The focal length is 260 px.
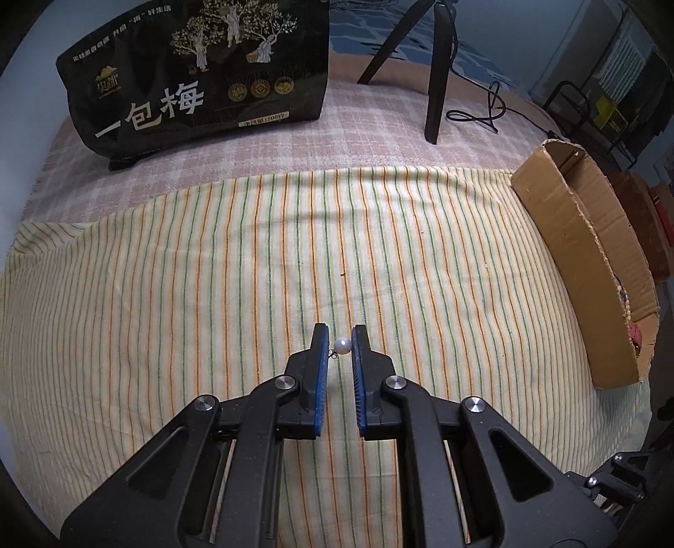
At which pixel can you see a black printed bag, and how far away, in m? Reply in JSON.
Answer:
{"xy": [202, 80], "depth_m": 0.148}

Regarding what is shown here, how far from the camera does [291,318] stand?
14.8cm

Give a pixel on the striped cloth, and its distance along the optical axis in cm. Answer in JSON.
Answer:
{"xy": [210, 295], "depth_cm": 14.5}

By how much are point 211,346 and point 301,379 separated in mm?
82

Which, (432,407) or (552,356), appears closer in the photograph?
(432,407)

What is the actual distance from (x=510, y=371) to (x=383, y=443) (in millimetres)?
106

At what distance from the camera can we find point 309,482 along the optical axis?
0.110 meters

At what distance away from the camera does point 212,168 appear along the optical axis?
0.185m

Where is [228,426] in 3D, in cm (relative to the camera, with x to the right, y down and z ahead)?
(-3.3, 4.9, 6.2)

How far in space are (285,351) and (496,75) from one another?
78.2 cm

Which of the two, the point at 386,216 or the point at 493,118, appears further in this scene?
the point at 493,118

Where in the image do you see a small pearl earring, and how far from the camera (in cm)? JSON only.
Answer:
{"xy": [342, 345], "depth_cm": 12.2}

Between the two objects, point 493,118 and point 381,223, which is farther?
point 493,118

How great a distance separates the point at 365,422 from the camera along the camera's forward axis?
0.064 m

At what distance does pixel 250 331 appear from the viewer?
142mm

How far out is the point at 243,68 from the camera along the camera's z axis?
15.3cm

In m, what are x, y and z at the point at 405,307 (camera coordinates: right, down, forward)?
(0.042, 0.026, 0.158)

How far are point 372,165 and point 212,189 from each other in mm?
130

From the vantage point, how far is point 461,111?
27.0 centimetres

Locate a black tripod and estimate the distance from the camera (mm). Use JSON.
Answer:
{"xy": [434, 63], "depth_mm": 188}

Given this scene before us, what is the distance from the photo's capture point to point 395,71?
30.0cm
